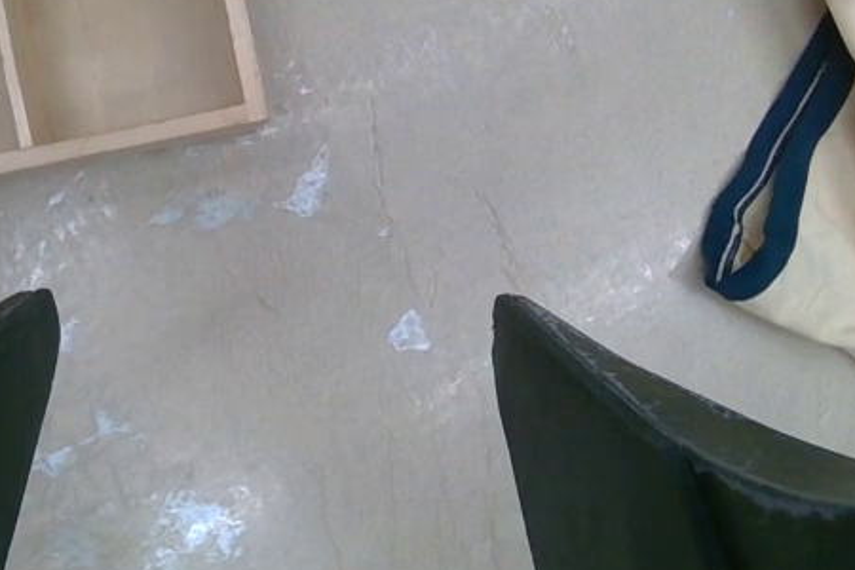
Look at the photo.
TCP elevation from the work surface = 17.5 cm.
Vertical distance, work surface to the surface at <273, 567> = 0.0 cm.
